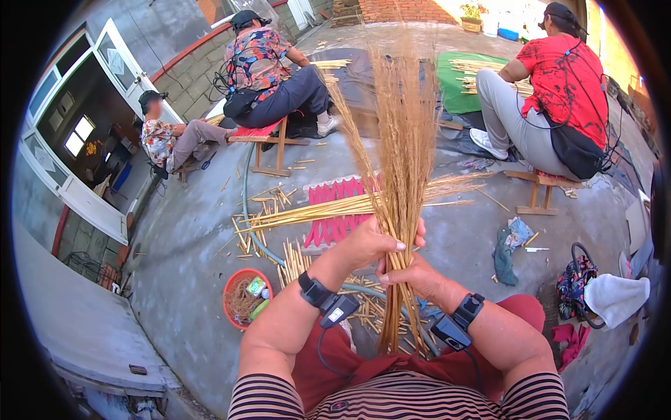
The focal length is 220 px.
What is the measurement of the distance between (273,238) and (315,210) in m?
0.43

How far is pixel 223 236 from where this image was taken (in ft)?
3.71

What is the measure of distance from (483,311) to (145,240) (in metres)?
2.41

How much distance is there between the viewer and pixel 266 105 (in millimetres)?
941

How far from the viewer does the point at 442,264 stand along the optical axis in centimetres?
77.0

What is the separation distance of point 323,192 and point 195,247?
104.2 cm

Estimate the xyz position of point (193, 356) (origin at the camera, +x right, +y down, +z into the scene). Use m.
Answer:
(-0.832, 0.827, 0.785)

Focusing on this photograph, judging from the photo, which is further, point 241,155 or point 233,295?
point 241,155

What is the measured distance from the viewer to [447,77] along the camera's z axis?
1.06 meters

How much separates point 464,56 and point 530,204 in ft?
4.18

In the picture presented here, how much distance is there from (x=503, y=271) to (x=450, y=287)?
1.997 ft

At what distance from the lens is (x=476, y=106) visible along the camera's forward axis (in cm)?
96.3

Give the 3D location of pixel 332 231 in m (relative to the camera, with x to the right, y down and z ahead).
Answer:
(-0.025, 0.064, 0.627)

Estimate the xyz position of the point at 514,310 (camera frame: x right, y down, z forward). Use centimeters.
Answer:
(29.2, 16.9, 24.1)

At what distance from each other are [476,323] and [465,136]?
111.9 cm

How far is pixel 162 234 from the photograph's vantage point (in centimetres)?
134.8

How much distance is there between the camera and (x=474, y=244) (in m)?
0.77

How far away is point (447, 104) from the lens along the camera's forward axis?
3.579ft

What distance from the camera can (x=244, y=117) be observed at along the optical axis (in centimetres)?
100.4

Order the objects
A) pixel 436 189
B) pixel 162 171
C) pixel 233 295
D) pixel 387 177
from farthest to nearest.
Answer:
pixel 162 171, pixel 233 295, pixel 436 189, pixel 387 177

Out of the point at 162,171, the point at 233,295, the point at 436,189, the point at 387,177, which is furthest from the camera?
the point at 162,171

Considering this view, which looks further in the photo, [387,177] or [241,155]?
[241,155]

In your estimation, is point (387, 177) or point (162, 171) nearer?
point (387, 177)
